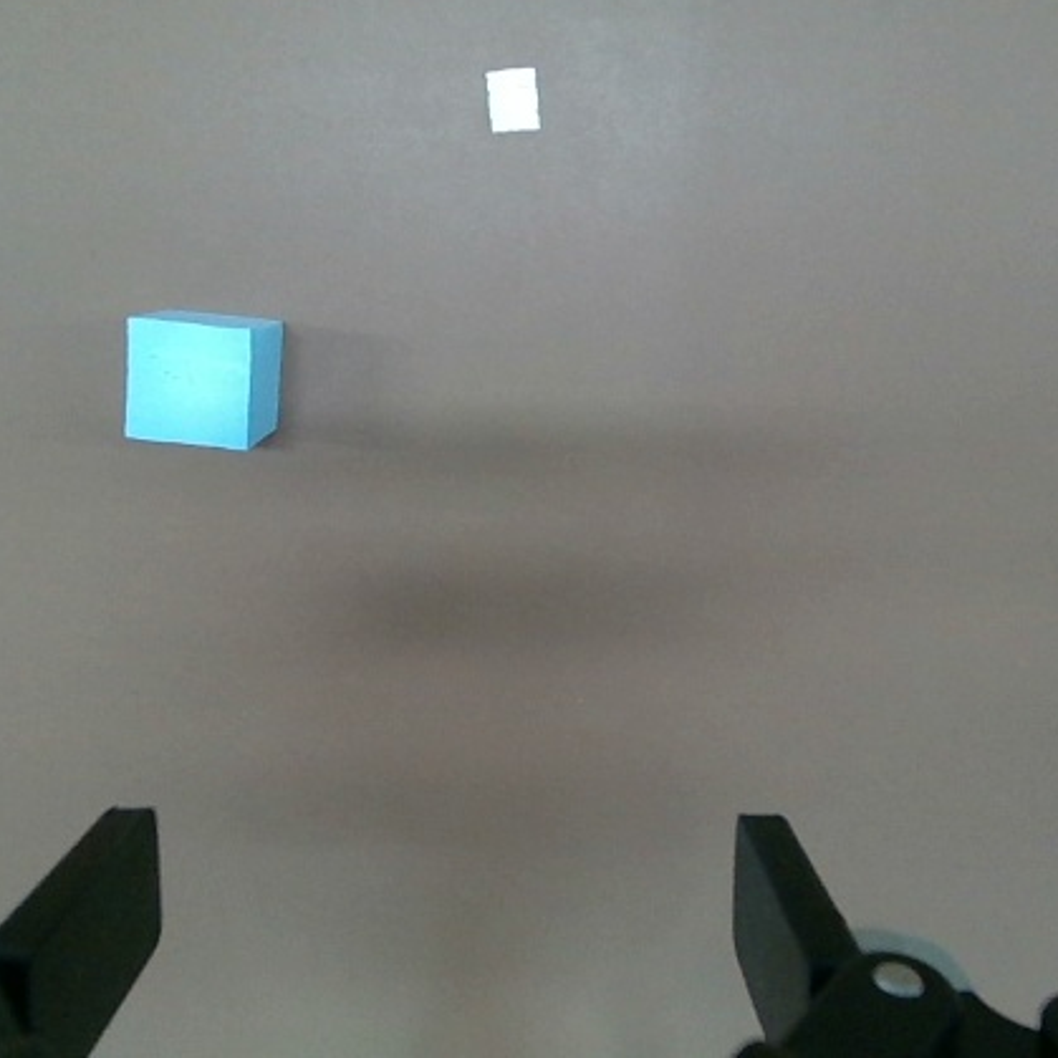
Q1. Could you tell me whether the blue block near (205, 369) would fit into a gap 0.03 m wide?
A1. Nope

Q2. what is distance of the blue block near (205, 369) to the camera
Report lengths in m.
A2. 0.47 m.

